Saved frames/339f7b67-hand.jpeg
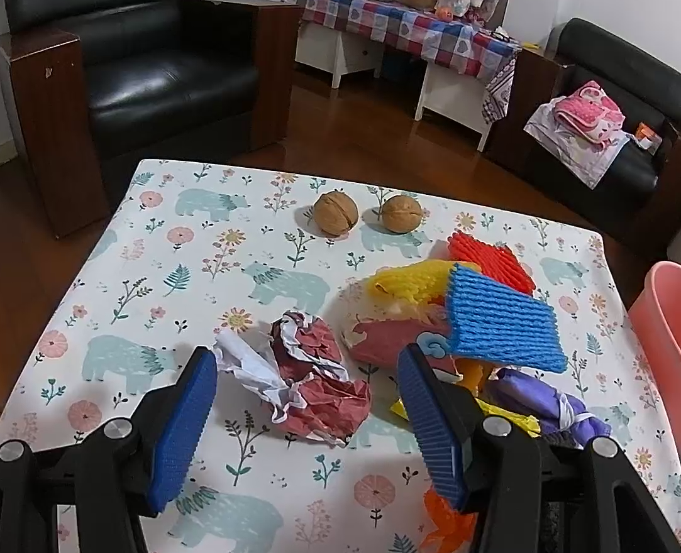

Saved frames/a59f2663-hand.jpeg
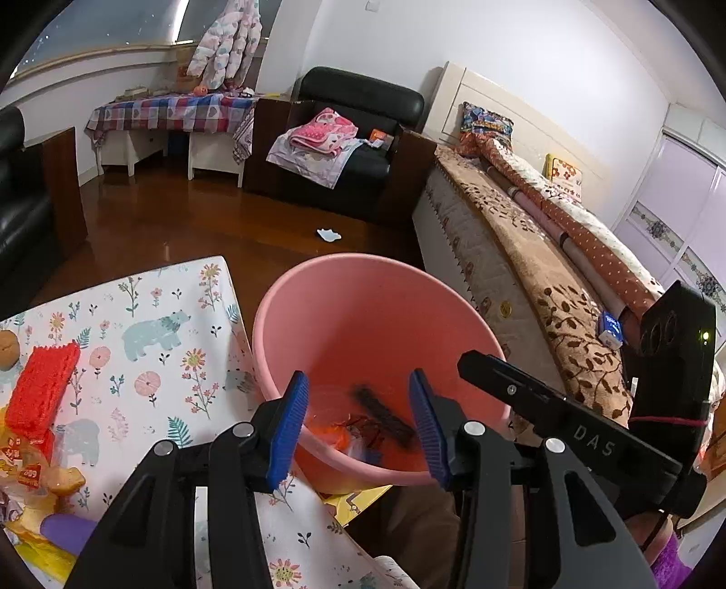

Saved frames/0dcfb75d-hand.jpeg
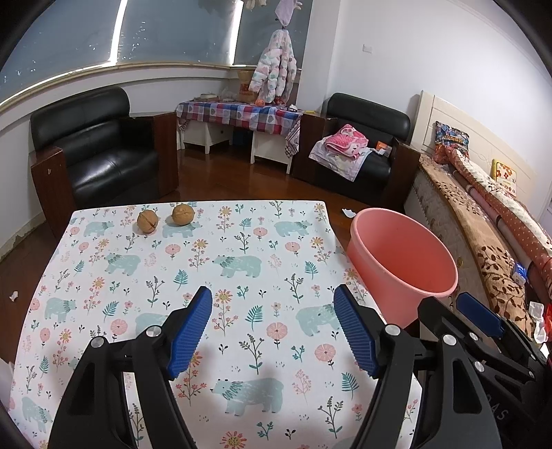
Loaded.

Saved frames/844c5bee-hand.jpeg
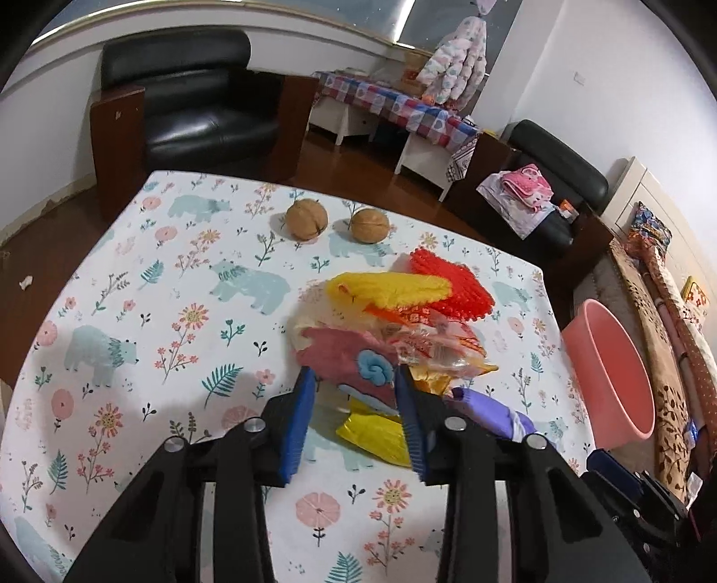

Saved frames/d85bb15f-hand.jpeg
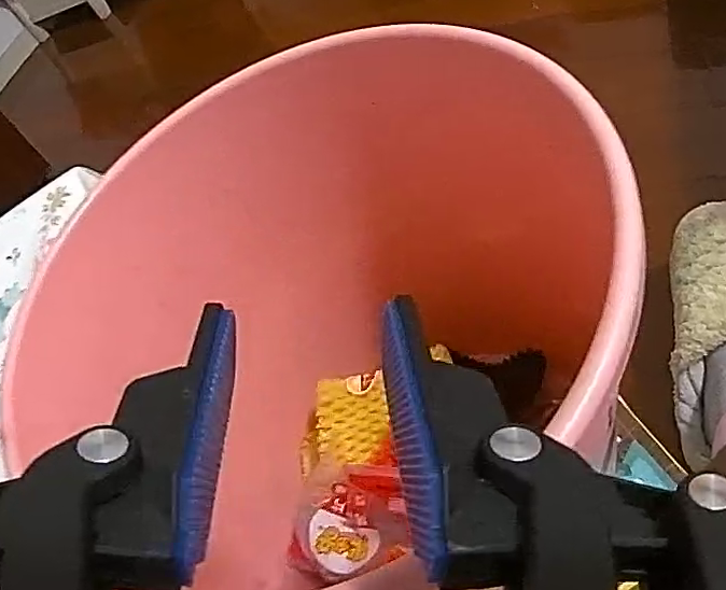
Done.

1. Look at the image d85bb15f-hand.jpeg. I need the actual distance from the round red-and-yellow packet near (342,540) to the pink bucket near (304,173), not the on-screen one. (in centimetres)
17.2
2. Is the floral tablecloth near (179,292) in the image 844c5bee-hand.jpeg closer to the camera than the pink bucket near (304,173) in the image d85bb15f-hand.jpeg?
Yes.
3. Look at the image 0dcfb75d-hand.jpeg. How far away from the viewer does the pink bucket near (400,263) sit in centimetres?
41.6
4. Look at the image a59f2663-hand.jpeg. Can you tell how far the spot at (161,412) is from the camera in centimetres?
15.1
